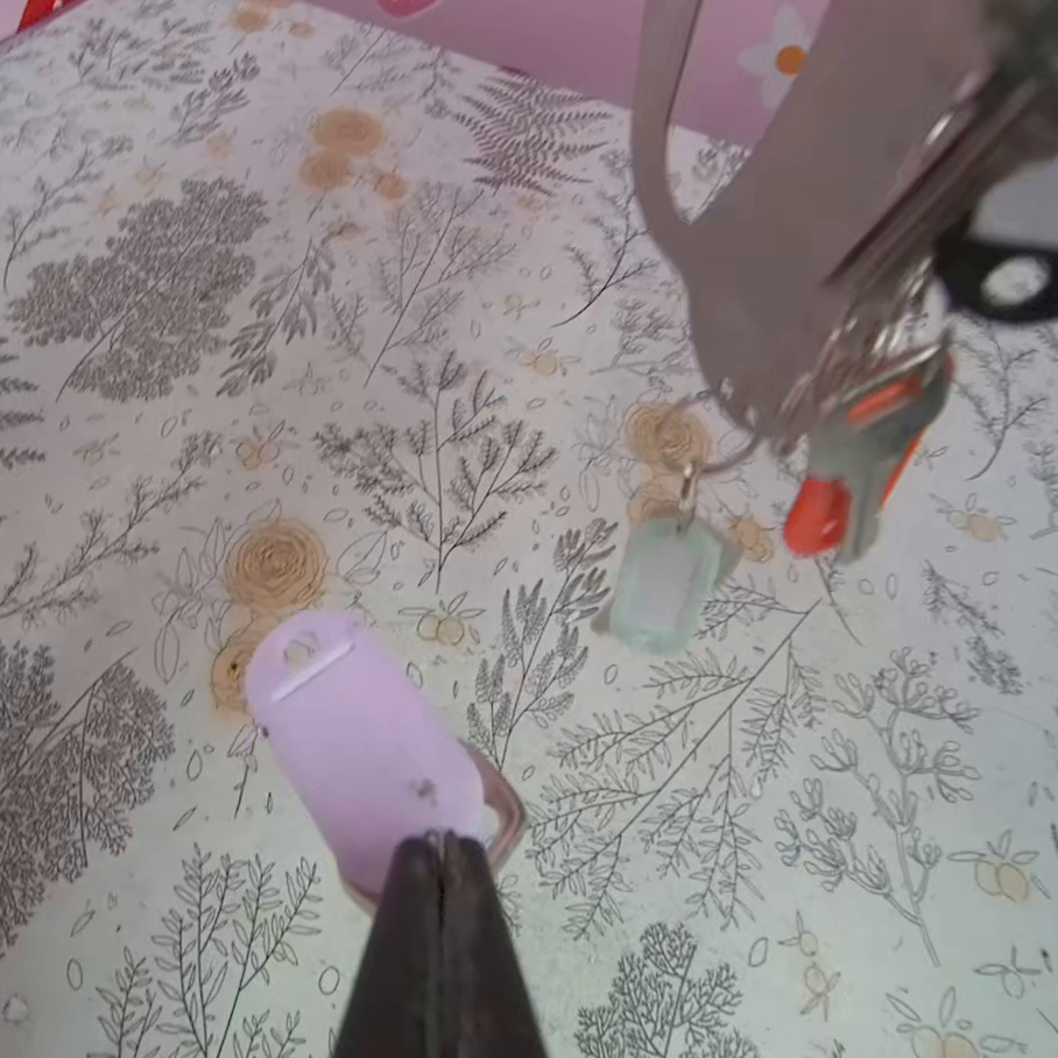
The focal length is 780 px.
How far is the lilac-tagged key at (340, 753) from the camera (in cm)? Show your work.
True size ≈ 2.2 cm
Endpoints: (290, 782), (428, 703)
Size in pixels = √((428 − 290)² + (782 − 703)²) = 159 px
Depth = focal length × true size ÷ size in pixels = 780 × 2.2 ÷ 159 = 10.8 cm
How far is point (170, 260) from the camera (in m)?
0.402
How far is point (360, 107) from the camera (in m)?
0.496
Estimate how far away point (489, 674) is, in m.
0.289
